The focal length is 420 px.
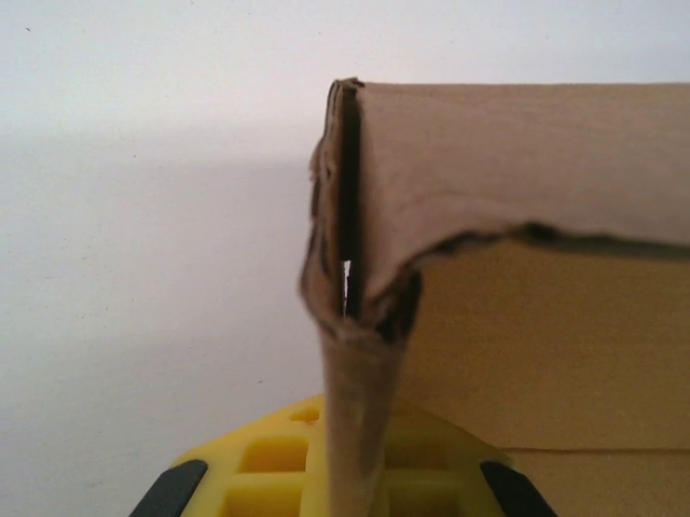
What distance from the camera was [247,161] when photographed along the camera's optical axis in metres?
0.180

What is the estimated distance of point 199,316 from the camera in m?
0.143

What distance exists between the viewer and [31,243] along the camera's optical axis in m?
0.147

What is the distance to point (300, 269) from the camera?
0.158m

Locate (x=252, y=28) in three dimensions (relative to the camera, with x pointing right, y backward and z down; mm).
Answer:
(-48, -228, -125)

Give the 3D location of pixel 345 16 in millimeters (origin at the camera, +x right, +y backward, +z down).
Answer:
(2, -247, -143)

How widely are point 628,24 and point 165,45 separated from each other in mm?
312

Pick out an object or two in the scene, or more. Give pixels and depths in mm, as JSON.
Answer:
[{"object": "upright double-layer side wall", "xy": [356, 421], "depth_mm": 76}]

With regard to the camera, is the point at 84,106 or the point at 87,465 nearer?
the point at 87,465

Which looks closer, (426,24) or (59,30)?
(59,30)

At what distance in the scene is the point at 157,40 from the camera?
211mm

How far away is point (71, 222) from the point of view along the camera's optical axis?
153 mm

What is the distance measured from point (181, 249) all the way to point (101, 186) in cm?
4.3

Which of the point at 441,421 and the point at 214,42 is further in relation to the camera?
the point at 214,42

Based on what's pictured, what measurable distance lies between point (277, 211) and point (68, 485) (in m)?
0.109

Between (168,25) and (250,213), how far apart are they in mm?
128

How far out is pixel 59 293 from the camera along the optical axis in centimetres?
13.9

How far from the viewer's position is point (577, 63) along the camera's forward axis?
0.262m
